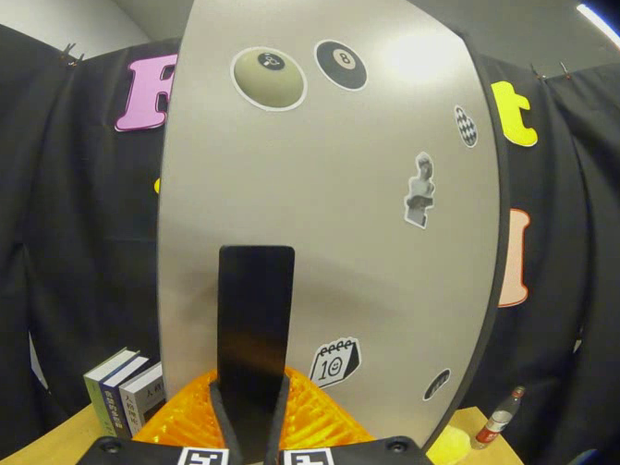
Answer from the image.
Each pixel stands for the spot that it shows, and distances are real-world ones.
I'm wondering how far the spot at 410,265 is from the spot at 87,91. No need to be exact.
Best guess: 1171mm.

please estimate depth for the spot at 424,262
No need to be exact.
That's 230mm.

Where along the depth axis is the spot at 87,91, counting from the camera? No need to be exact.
Somewhere near 747mm.

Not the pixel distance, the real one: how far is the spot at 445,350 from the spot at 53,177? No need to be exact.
About 1095mm.

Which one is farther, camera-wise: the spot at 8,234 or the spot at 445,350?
The farther one is the spot at 8,234.

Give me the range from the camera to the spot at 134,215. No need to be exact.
Looks like 728mm.

